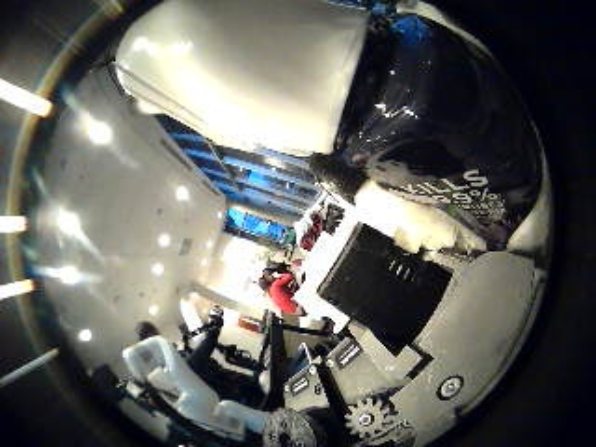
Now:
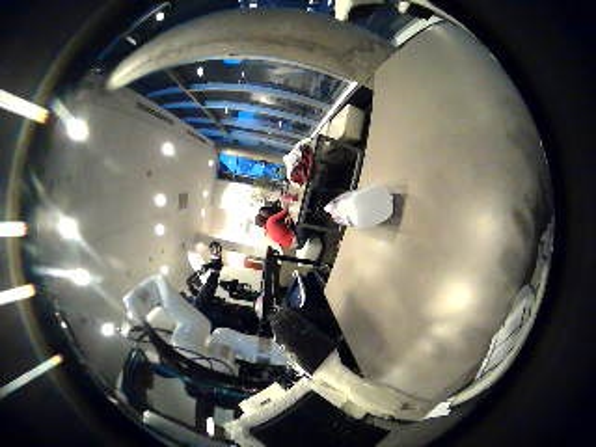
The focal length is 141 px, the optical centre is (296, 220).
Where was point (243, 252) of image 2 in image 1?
[238, 310]
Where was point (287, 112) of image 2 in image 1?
[296, 177]
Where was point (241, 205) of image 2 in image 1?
[242, 261]
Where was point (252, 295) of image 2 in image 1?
[251, 363]
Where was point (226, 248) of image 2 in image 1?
[222, 304]
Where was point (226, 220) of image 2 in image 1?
[225, 274]
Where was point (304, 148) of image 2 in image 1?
[315, 216]
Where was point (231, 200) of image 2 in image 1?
[234, 254]
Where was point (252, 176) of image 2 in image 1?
[256, 233]
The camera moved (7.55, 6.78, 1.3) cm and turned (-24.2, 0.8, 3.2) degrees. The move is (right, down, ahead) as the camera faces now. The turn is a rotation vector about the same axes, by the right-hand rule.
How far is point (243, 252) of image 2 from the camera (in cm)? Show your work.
In image 1: (238, 310)
Lens distortion: too large to triangulate
Depth ~ 630.5 cm
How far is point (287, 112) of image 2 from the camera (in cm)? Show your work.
In image 1: (296, 177)
Lens distortion: too large to triangulate
Depth ~ 291.0 cm
